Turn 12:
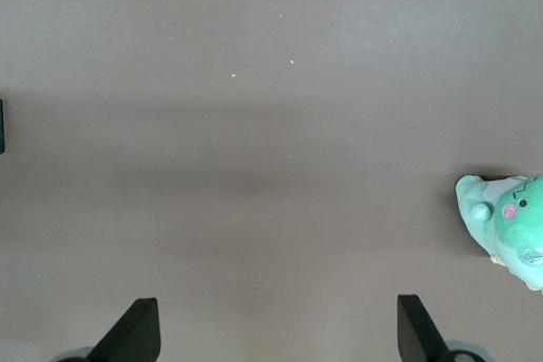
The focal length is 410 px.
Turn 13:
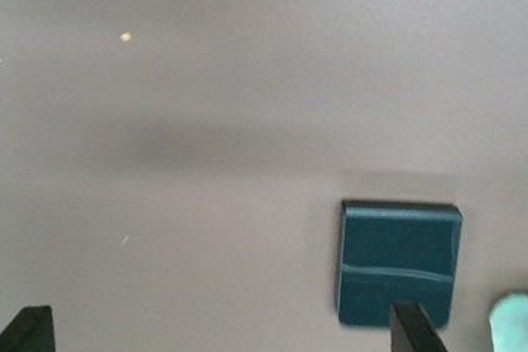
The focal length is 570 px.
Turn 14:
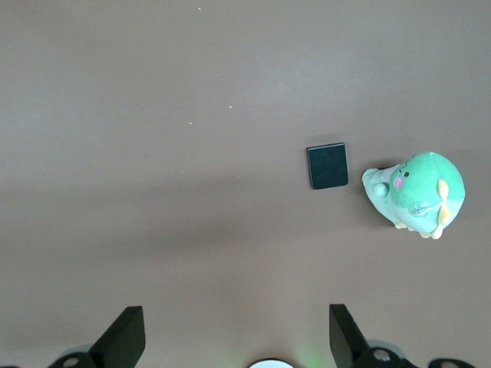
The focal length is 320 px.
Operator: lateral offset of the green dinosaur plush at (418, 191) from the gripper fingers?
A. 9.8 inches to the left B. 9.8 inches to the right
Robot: B. 9.8 inches to the right
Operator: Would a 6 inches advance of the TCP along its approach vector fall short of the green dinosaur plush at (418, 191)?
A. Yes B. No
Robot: A. Yes
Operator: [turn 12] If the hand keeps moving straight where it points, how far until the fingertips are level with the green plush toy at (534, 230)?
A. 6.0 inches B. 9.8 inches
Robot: B. 9.8 inches
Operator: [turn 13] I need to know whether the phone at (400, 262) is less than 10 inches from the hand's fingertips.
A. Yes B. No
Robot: A. Yes
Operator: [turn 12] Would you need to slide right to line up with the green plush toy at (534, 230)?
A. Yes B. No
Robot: A. Yes
